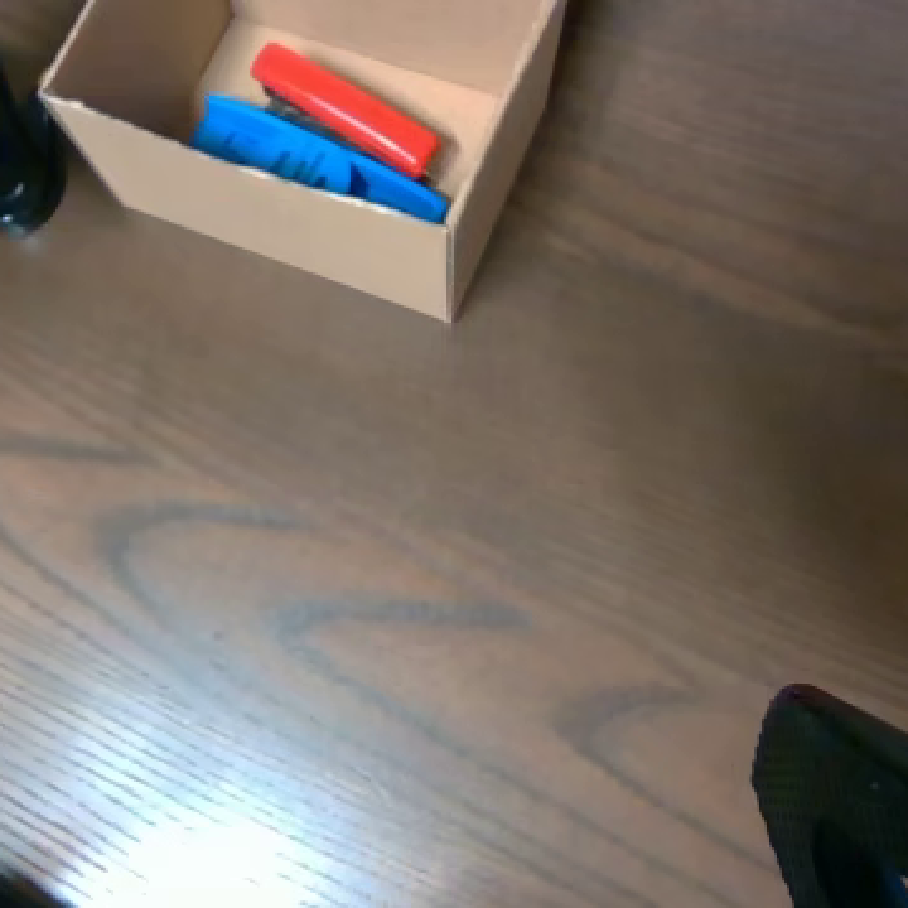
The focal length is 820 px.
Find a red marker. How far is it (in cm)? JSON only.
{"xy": [351, 112], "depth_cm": 39.8}
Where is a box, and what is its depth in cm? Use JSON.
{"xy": [452, 59], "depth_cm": 42.5}
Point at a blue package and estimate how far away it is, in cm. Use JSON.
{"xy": [245, 134], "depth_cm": 41.2}
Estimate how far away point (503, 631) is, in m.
0.375
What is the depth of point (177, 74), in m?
0.437
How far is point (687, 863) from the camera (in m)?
0.346
